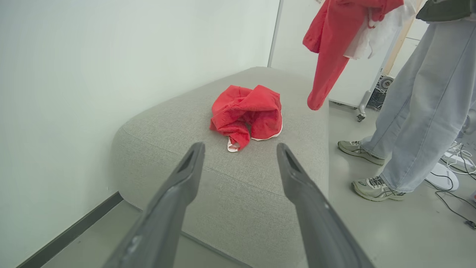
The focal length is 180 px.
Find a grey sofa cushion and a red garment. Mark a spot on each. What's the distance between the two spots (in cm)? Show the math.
Grey sofa cushion: pixel (240, 216), depth ≈ 37.4 cm
Red garment: pixel (243, 106), depth ≈ 38.2 cm
Offset across the image ≈ 23.0 cm
Depth offset = 38.2 − 37.4 = 0.8 cm
Straight-line distance = √(offset across the image² + depth offset²) = √(23.0² + 0.8²) = 23.0 cm
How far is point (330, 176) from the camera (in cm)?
92.0
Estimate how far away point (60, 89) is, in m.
0.37
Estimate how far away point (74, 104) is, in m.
0.40
